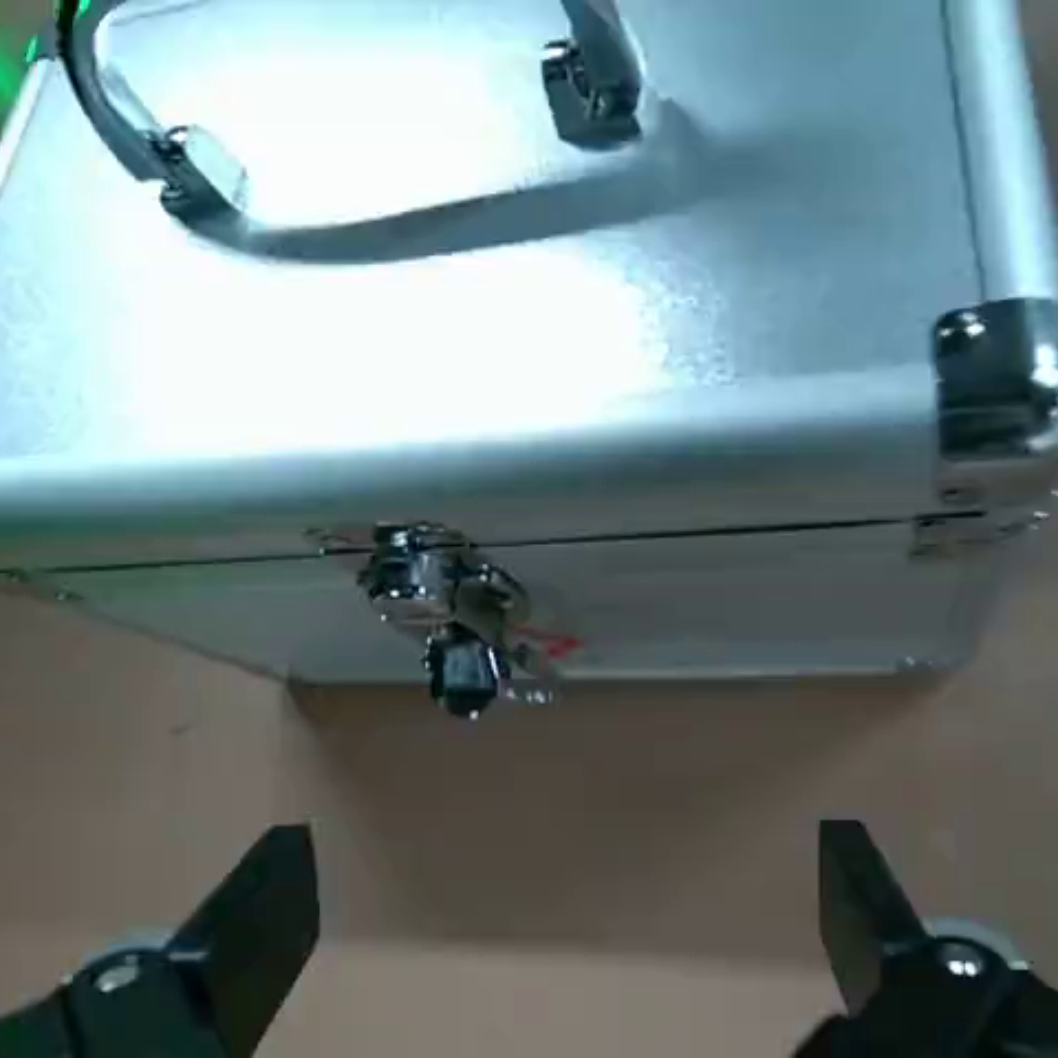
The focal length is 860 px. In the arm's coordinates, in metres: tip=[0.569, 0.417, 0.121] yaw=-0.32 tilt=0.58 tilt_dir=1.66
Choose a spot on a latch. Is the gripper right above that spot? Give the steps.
Latch: pixel (435, 589)
Spot straight below the gripper: (690, 858)
Offset right in the image ≈ -0.029 m
Offset up in the image ≈ 0.047 m
Image right, in the arm's axes = (cos(yaw), sin(yaw)) = (cos(-0.32), sin(-0.32)) = (0.949, -0.315)
Image up, in the arm's axes = (-sin(yaw), cos(yaw)) = (0.315, 0.949)
Move = offset right * image right + offset up * image up = -0.029 * (0.949, -0.315) + 0.047 * (0.315, 0.949) = (-0.013, 0.054) m
Goal = tip + move = (0.569, 0.417) + (-0.013, 0.054) = (0.556, 0.471) m
Distance to move = sqrt((-0.013)^2 + 0.054^2) = 0.056 m
Lined up (within 0.02 m)? 0.056 >= 0.02, so no
